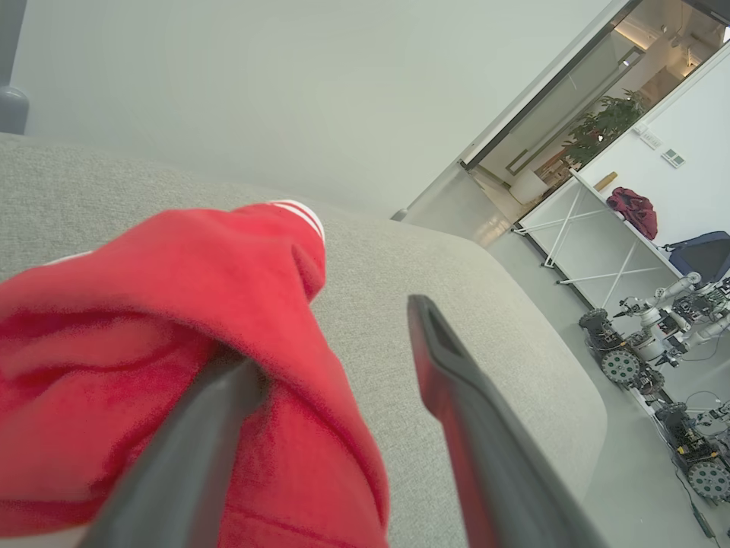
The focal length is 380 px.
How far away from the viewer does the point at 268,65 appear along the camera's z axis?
1.886ft

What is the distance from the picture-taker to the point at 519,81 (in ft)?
3.023

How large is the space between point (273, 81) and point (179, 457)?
65.6 cm

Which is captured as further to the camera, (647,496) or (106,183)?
(647,496)

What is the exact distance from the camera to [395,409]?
317mm

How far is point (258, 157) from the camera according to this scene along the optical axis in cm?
71.2

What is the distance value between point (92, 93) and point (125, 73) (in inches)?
2.14

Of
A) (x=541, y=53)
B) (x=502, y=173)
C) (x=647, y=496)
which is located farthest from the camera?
(x=502, y=173)

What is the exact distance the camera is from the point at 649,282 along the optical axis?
318.1cm

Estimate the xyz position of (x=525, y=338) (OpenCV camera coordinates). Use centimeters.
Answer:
(28.1, 11.4, 68.7)

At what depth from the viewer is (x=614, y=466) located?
182.7cm

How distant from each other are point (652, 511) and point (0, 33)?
2.613 metres

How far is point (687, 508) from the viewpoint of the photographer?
209.4 centimetres

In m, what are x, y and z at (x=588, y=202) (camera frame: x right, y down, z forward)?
(1.982, -0.635, 3.512)

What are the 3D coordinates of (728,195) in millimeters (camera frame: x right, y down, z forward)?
(2716, -589, 2955)

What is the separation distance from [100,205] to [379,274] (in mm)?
300

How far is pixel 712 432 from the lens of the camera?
2.444m

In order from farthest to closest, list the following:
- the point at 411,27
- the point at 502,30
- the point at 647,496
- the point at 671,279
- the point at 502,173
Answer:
the point at 502,173, the point at 671,279, the point at 647,496, the point at 502,30, the point at 411,27

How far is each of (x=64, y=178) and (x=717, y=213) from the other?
13.089ft

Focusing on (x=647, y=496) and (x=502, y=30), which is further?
(x=647, y=496)

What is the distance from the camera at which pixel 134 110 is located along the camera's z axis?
1.710 ft

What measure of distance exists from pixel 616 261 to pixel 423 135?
314.9 cm

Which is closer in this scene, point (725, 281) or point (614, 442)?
point (614, 442)
